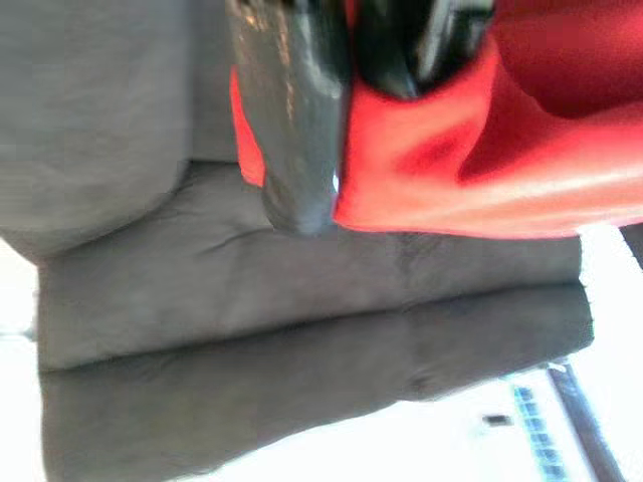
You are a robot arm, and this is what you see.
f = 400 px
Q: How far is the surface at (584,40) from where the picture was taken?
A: Around 8.1 centimeters.
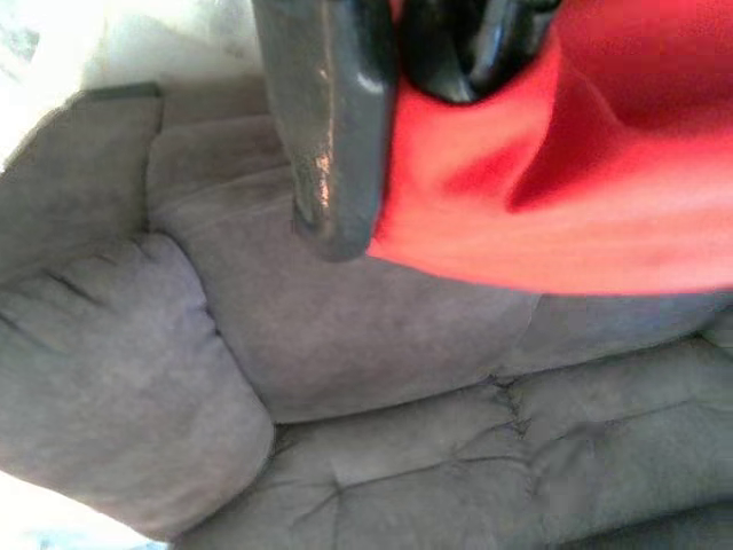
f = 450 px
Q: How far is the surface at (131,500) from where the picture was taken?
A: Around 61.0 centimeters.
